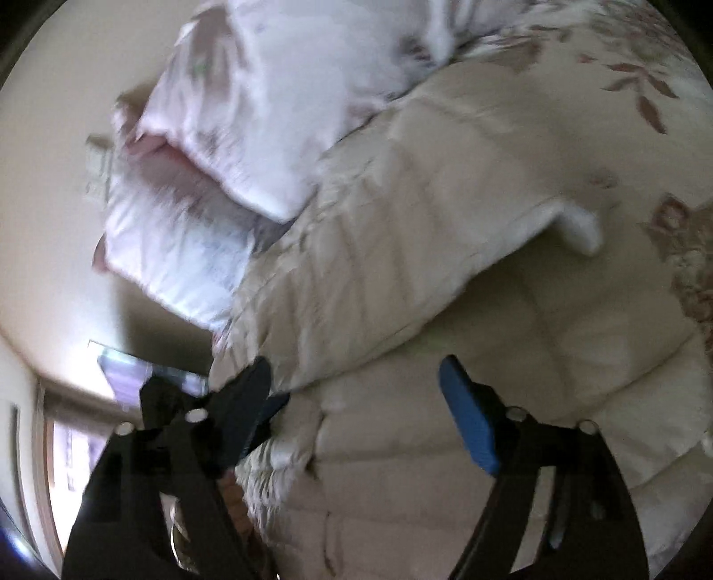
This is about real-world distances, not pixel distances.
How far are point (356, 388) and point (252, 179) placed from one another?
303mm

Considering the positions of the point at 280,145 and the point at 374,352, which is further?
the point at 280,145

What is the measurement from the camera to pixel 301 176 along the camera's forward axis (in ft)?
1.07

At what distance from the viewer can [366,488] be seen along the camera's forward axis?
0.15 metres

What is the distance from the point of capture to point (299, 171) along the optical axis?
12.57 inches

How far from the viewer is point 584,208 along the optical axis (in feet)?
0.29

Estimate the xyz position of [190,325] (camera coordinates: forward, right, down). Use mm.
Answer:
(873, -620, 129)

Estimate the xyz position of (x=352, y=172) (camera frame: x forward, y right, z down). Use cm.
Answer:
(28.6, -0.5, -13.4)

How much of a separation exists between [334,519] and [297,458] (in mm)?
73

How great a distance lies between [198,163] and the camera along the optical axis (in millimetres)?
342

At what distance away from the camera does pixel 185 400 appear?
0.21 m

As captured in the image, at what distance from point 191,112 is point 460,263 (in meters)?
0.38

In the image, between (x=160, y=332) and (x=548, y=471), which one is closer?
(x=548, y=471)

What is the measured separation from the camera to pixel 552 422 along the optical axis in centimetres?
8.4

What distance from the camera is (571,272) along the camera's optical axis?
99 millimetres

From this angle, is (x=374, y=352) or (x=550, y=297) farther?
(x=374, y=352)

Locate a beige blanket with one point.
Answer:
(401, 249)
